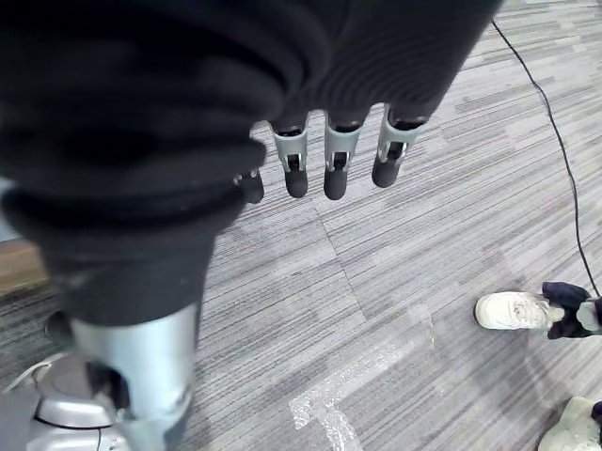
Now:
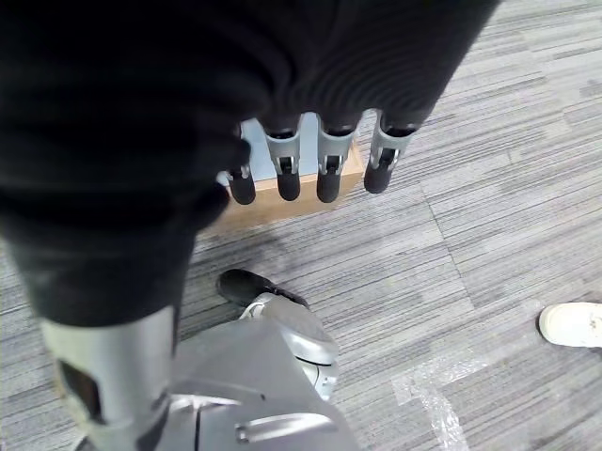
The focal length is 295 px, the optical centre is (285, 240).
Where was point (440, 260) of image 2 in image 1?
[334, 277]
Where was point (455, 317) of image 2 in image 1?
[349, 331]
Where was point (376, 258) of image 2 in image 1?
[271, 281]
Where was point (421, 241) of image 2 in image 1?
[315, 259]
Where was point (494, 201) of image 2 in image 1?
[381, 215]
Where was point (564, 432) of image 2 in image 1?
[450, 424]
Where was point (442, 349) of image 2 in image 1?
[338, 365]
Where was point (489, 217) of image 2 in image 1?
[377, 231]
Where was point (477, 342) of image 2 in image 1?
[369, 353]
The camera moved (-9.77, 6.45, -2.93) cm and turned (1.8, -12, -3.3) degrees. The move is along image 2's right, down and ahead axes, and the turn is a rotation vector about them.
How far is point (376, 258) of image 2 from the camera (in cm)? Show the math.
In image 1: (271, 281)
Lens distortion: small
With the camera's turn undone = (271, 281) rotated by (-1.8, 12, 3.3) degrees = (331, 292)
Disparity in x = 331 - 376 = -45 px
Pixels from centre = 331 - 285 = 46 px
Depth = (focal length * move right - pixels from centre * move ahead) / disparity = (295 * (-9.77) - 46 * (-2.93)) / (-45) = (-2882.15 - (-134.78)) / (-45) = -2747.37 / (-45) = 61.1 cm
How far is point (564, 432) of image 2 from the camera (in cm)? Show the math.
In image 1: (450, 424)
Lens distortion: too large to triangulate
Depth: about 57.2 cm
